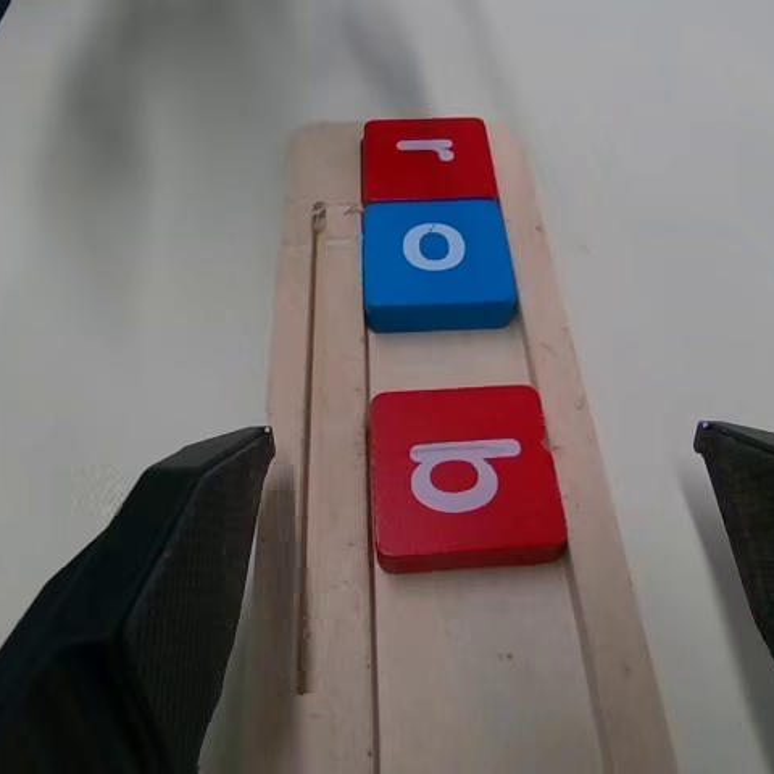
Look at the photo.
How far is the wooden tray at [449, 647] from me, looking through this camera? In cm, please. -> 10.2 cm
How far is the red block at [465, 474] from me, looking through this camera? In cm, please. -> 11.1 cm
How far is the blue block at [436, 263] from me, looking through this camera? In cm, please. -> 13.7 cm
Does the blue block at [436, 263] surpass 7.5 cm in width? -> no
